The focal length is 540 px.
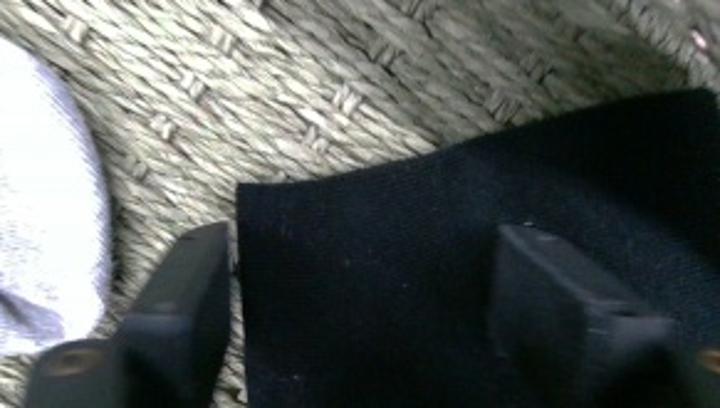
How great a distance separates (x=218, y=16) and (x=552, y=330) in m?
0.082

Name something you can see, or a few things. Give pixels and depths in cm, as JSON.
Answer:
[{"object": "basket floor", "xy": [350, 55], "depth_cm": 10.9}, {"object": "black sock", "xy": [387, 330], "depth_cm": 9.8}]

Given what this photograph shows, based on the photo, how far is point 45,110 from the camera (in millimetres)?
95

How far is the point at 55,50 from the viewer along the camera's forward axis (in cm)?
10.2

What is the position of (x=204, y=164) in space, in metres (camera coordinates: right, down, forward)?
(-0.032, -0.008, 0.109)

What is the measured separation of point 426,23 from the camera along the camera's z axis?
0.359 ft

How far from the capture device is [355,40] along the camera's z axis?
0.109m

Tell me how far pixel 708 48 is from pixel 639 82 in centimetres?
1.4

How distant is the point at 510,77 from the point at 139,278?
0.289ft

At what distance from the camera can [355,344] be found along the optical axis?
9.8 cm

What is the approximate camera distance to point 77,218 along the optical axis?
0.325 ft

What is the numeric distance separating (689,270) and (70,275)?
0.115m

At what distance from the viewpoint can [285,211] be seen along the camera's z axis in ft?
0.315

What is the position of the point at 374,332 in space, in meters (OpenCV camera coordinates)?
(0.003, 0.024, 0.098)

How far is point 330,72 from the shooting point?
0.358 feet
